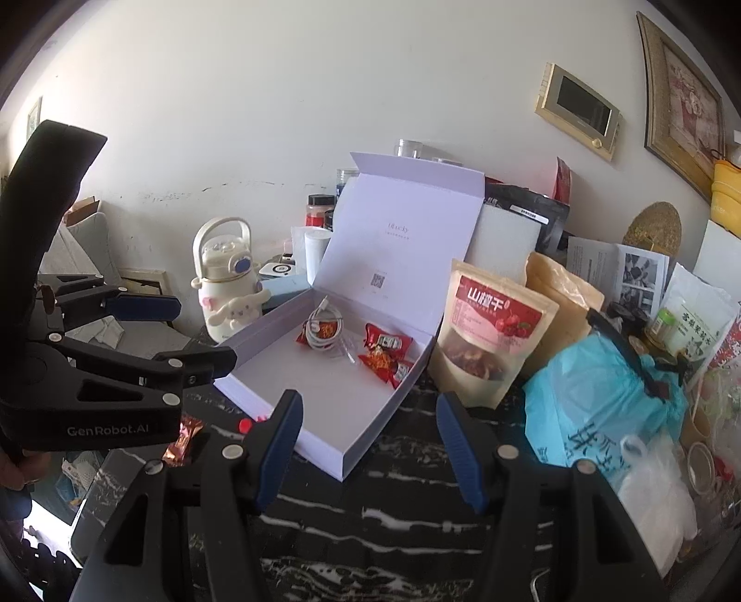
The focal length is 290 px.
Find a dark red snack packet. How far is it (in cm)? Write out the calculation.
Position in the image: (394, 346)
Edge pixels: (366, 335), (408, 350)
Span in pixels = √((408 − 366)² + (350 − 335)²) = 45 px
Actual span ≈ 6.3 cm
Distance = focal length × actual span ÷ span in pixels = 290 × 6.3 ÷ 45 = 40.6 cm
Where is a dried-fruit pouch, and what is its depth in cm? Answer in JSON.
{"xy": [495, 320], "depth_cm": 30.3}
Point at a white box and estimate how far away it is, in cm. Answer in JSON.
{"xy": [410, 214], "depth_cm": 41.1}
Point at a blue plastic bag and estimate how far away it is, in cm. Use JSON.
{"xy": [587, 400], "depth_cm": 21.1}
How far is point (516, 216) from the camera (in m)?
0.353
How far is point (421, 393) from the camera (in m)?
0.375
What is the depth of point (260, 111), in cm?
49.9
